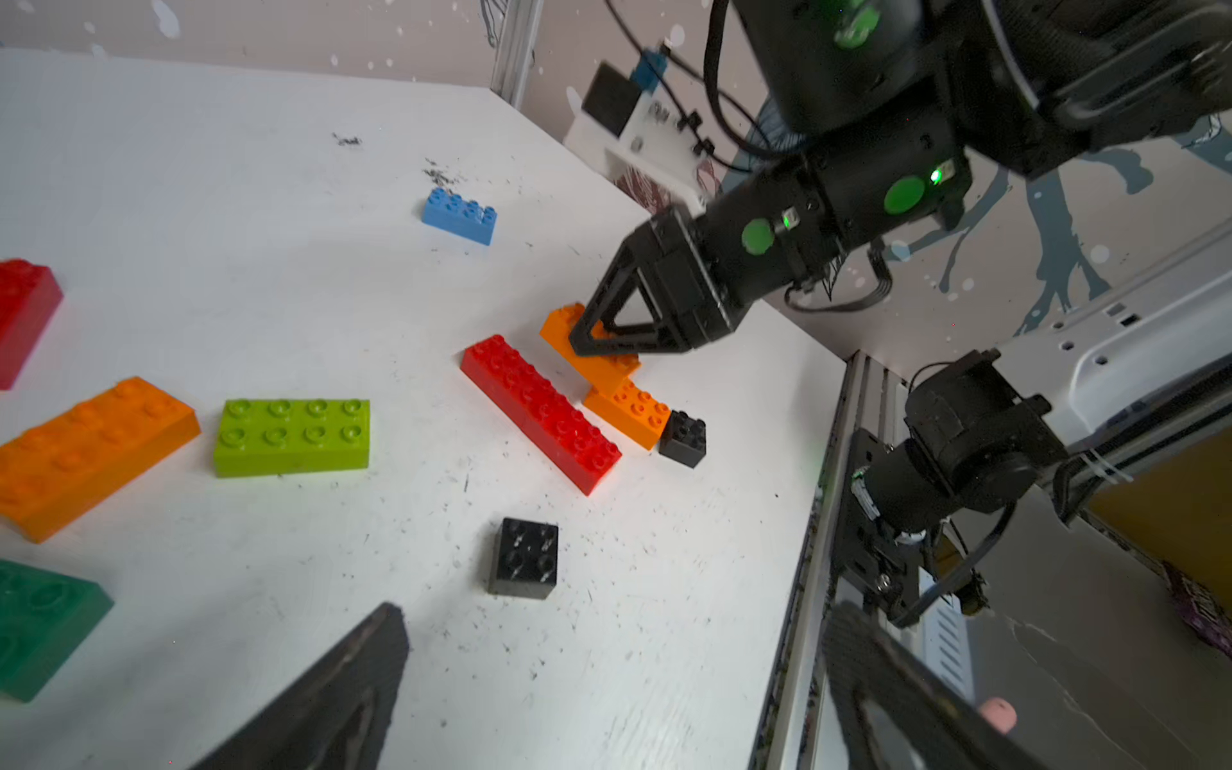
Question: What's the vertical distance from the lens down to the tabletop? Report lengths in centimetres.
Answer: The camera is at 24.0cm.

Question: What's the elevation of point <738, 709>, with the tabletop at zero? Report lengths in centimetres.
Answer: It's 0.0cm up.

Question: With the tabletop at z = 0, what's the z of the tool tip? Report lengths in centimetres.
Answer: The drop is 14.6cm.

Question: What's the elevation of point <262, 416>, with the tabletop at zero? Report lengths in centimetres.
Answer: It's 2.0cm up.

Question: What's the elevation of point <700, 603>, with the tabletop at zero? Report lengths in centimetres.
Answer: Its height is 0.0cm.

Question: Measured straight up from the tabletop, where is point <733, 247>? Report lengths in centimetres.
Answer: It's 16.7cm up.

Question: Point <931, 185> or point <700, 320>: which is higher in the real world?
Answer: Point <931, 185> is higher.

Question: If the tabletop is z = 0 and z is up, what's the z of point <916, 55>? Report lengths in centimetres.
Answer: It's 25.6cm up.

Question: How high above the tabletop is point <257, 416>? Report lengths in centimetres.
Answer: It's 2.0cm up.

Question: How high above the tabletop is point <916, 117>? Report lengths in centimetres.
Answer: Its height is 24.2cm.

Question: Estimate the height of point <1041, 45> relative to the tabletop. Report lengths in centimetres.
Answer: Its height is 27.6cm.

